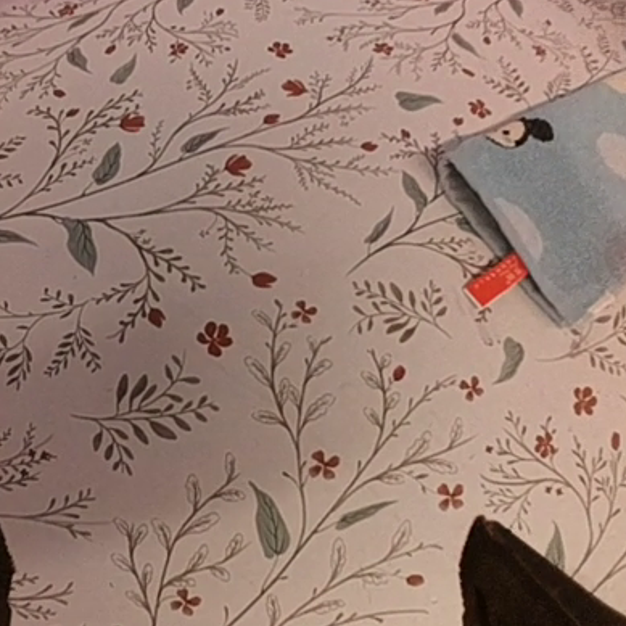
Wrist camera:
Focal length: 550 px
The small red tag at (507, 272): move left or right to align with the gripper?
Left
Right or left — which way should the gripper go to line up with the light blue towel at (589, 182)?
Right
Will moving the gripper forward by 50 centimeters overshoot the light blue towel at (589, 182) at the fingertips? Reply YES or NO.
YES
